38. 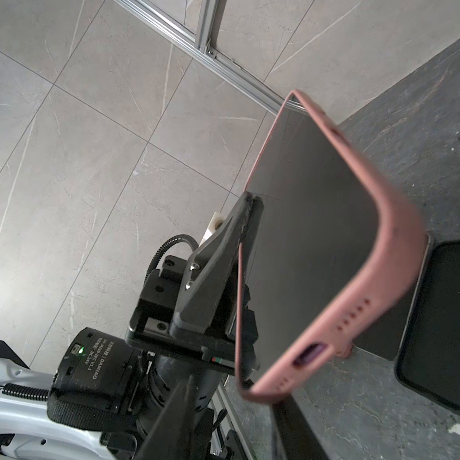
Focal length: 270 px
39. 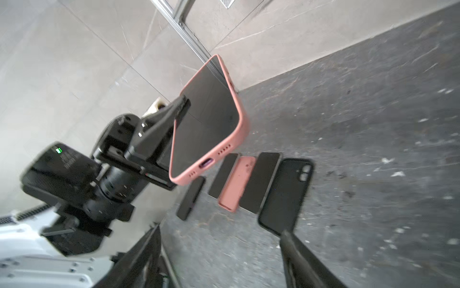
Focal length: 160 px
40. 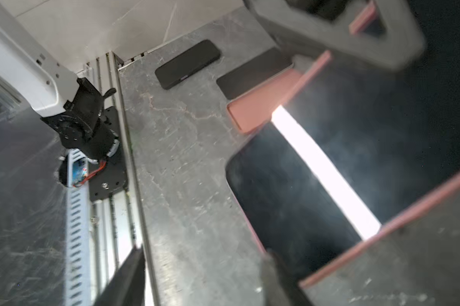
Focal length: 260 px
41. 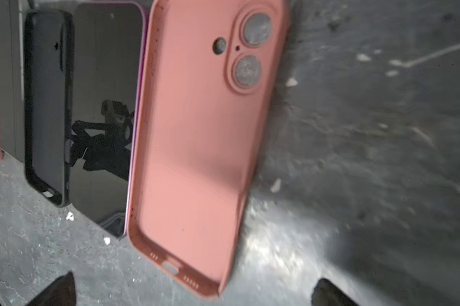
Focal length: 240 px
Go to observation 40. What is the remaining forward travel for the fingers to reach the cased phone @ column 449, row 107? 3.0 cm
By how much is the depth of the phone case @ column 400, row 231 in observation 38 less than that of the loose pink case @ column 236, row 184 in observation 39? 39.7 cm
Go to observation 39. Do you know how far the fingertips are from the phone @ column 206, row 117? 8.1 cm
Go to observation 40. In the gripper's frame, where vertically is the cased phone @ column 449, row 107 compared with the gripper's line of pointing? up: 4.4 cm
